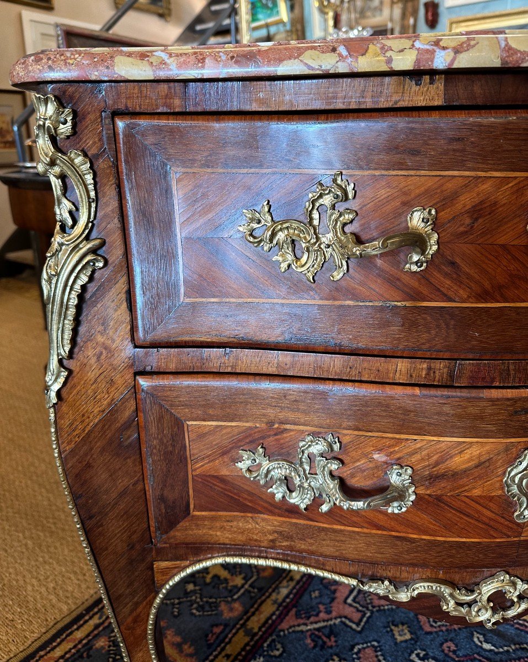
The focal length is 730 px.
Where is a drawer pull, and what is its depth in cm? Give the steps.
Pixel: (335, 234)
Edges: (238, 228), (437, 238)
Size in pixels = √((437 − 238)² + (238 − 228)²) = 199 px
Real size ≈ 19.0 cm
Depth = focal length × real size / size in pixels = 730 × 19.0 / 199 = 69.7 cm
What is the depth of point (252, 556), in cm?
84.5
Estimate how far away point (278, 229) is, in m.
0.709
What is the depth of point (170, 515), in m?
0.833
